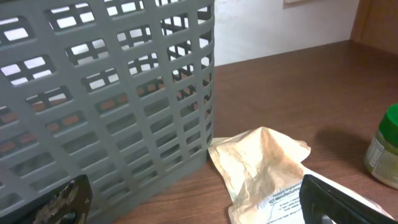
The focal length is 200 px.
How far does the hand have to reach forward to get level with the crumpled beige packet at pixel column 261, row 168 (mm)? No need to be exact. 127
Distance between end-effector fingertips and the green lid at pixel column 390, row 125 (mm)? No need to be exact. 245
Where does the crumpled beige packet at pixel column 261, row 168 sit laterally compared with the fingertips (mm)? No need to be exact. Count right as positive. 79
